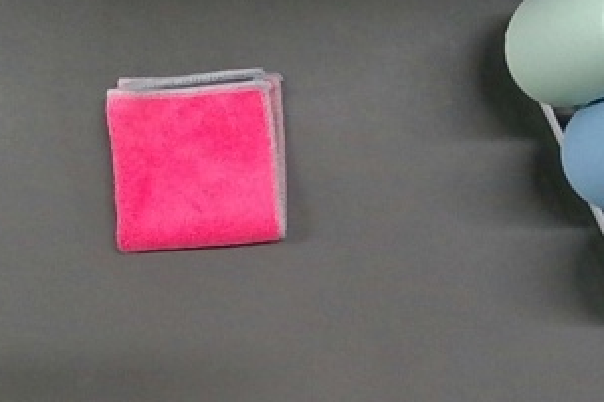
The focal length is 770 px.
Input: What's the pink cloth at pixel x=197, y=169's width in centimetres? Reply in plain English.
Output: It measures about 12.3 cm.
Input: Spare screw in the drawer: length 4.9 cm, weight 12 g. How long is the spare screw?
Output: 4.9 cm
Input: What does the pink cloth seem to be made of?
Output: It seems to be made of soft, fuzzy fabric, perhaps microfibre.
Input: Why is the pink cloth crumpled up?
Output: It isn't crumpled; it is neatly folded into a square.
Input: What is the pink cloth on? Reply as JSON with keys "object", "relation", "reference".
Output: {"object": "pink cloth", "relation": "on", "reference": "dark grey surface"}
